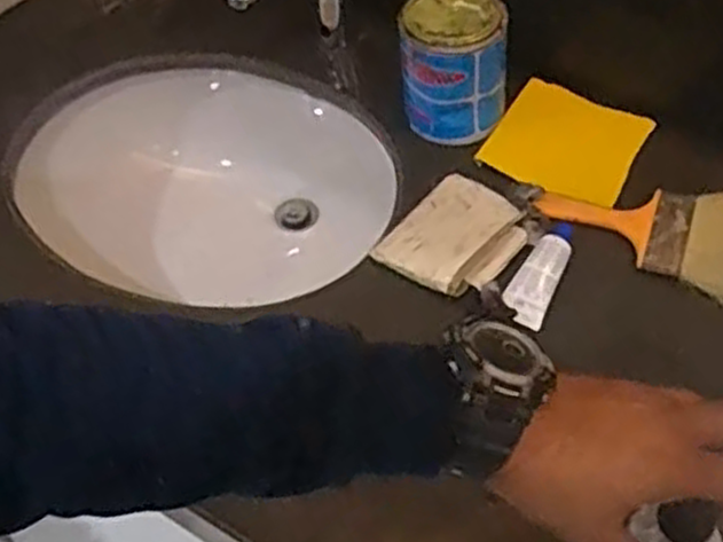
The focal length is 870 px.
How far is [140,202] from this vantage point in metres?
1.11

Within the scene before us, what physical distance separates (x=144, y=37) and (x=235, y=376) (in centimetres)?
82.1

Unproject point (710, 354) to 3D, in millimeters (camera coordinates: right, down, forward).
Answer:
(301, 72, 733)

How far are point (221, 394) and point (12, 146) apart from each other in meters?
0.76

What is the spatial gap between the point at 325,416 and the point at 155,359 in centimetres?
7.6

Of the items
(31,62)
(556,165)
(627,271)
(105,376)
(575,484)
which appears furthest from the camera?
(31,62)

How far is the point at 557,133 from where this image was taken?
911 mm

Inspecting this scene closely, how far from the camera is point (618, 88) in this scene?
36.15 inches

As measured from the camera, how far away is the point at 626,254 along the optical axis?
79.9 cm

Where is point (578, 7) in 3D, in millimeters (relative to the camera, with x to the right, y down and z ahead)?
(234, -286, 920)

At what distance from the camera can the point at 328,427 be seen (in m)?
0.38

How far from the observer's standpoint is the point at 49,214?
1076 mm

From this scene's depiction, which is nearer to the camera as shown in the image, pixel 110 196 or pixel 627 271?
pixel 627 271

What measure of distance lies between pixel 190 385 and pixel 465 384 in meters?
0.12

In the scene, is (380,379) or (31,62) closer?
(380,379)

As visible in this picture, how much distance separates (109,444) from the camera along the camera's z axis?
1.206 ft

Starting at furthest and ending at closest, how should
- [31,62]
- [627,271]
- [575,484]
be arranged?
[31,62] → [627,271] → [575,484]

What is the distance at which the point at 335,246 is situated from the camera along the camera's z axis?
116.0 cm

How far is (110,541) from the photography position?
1.52 m

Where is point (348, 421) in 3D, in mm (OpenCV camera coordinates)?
(-5, 65, 383)

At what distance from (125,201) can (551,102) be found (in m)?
0.54

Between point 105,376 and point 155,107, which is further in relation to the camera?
point 155,107

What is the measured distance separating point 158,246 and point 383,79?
350mm
